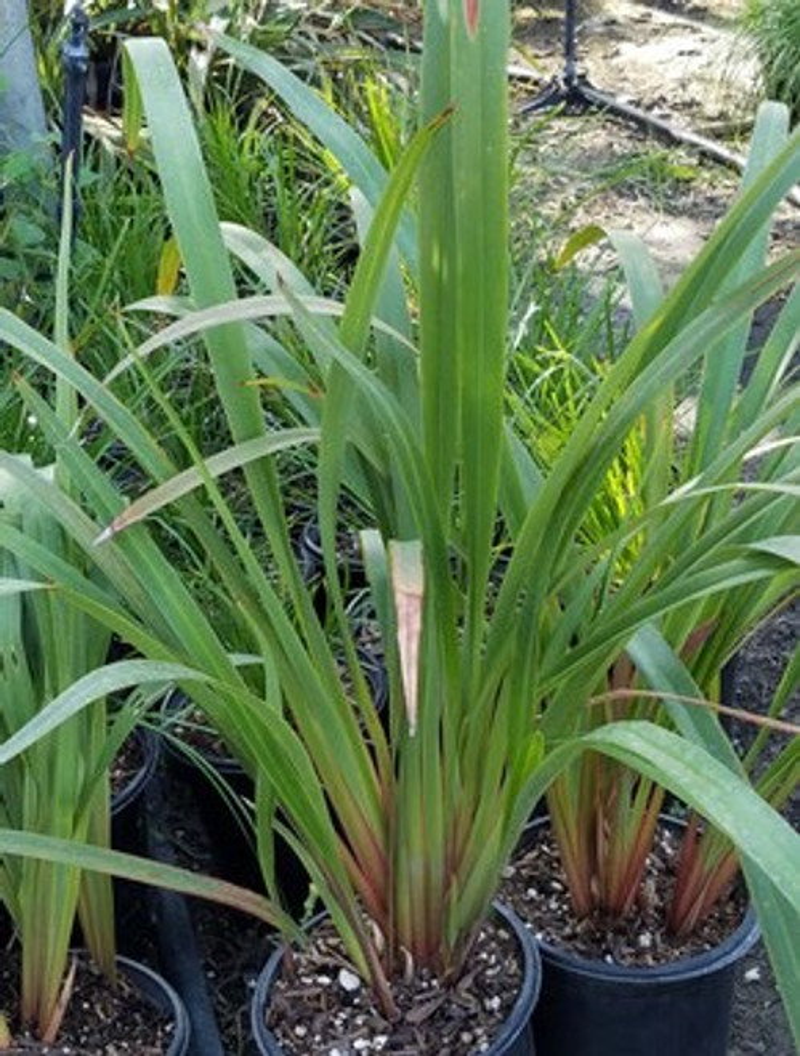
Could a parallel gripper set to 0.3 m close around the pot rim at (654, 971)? yes
